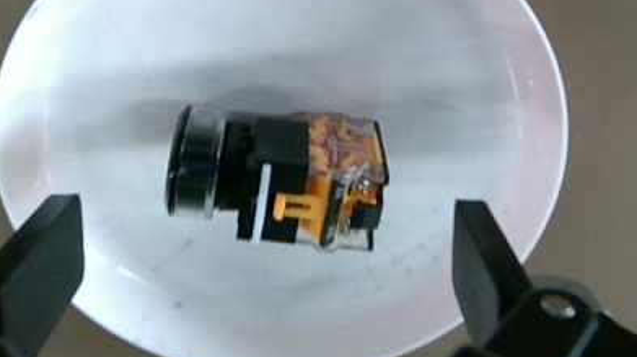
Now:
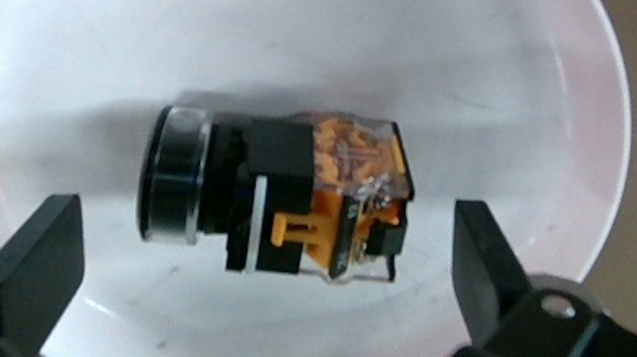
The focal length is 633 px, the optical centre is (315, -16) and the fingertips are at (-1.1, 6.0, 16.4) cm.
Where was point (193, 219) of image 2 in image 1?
[210, 198]
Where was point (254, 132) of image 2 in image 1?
[260, 128]
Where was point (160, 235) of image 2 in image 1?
[183, 210]
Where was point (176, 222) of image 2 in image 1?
[197, 200]
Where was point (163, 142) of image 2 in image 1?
[187, 135]
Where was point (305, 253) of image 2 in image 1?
[300, 226]
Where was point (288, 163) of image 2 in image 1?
[288, 154]
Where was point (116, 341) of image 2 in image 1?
[140, 301]
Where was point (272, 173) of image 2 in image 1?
[275, 162]
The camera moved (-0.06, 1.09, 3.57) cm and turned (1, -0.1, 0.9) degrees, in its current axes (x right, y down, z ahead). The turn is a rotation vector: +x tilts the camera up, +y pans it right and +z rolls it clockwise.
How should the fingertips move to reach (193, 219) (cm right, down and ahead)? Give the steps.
In image 1: (210, 198)
Lens distortion: small
With the camera's turn undone = (210, 198) rotated by (-1, 0.1, -0.9) degrees = (214, 212)
Disparity in x = 214 - 193 = 21 px
Pixels from centre = 214 - 315 = -101 px
Depth = (focal length * move right - pixels from centre * move ahead) / disparity = (633 * (-0.06) - (-101) * 3.57) / 21 = (-37.98 - (-360.57)) / 21 = 322.59 / 21 = 15.4 cm
Right of the camera = (x - centre x) * depth / focal length = (193 - 315) * 15.4 / 633 = -3.0 cm
Down from the camera = (y - centre y) * depth / focal length = (219 - (-16)) * 15.4 / 633 = 5.7 cm
Offset = (right, down, depth) - fingertips = (-3.0, 5.7, 15.4) - (-1.1, 6.0, 16.4) = (-1.9, -0.3, -1.0) cm
Would the fingertips close on that exact spot? yes
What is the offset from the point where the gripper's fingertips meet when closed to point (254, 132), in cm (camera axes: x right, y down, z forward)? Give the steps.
In image 1: (260, 128)
Lens distortion: small
With the camera's turn undone = (260, 128) rotated by (-1, 0.1, -0.9) degrees = (263, 140)
Disparity in x = 263 - 254 = 9 px, too small to triangulate
Depth ~ 16.5 cm
Right of the camera = (x - centre x) * depth / focal length = (254 - 315) * 16.5 / 633 = -1.6 cm
Down from the camera = (y - centre y) * depth / focal length = (132 - (-16)) * 16.5 / 633 = 3.9 cm
Offset = (right, down, depth) - fingertips = (-1.6, 3.9, 16.5) - (-1.1, 6.0, 16.4) = (-0.5, -2.1, 0.1) cm
Would the fingertips close on that exact spot? no
